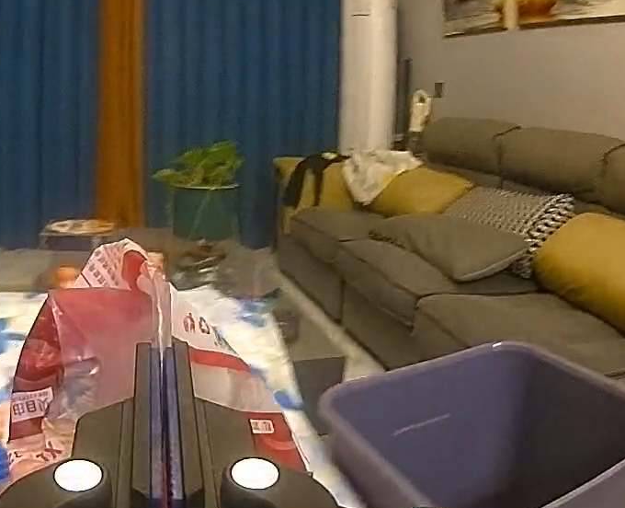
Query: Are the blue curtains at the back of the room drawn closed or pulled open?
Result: Drawn closed
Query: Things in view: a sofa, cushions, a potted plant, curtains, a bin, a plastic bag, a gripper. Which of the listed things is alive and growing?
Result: Plant
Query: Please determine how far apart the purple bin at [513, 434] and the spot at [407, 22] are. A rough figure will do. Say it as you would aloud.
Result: three hundred forty-five centimetres
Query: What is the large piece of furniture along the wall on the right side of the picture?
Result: A grey sofa
